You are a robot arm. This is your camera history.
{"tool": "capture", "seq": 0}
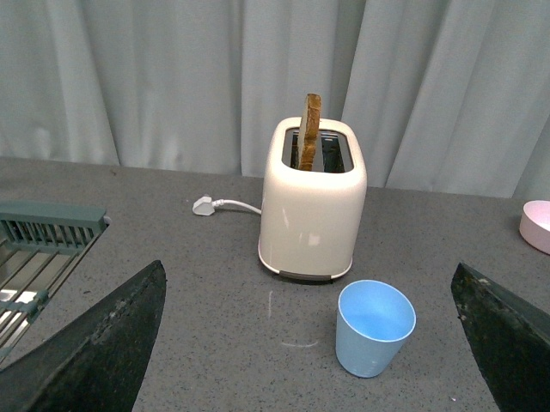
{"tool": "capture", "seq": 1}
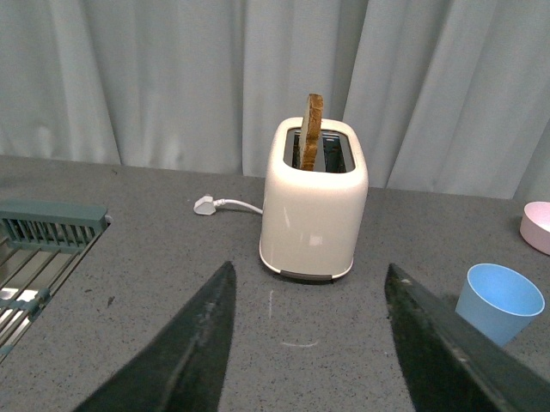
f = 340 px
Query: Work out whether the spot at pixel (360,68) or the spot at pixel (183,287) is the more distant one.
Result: The spot at pixel (360,68).
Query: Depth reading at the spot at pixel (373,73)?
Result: 59 cm.
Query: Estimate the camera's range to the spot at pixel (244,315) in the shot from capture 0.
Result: 43 cm.
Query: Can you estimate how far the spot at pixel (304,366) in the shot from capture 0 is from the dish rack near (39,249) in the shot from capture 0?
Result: 49 cm.
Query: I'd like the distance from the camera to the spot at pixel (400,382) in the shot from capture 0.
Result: 37 cm.
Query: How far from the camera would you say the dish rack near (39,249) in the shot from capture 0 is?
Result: 58 cm.
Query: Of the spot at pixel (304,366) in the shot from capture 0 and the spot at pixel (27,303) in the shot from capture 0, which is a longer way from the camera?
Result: The spot at pixel (27,303) in the shot from capture 0.
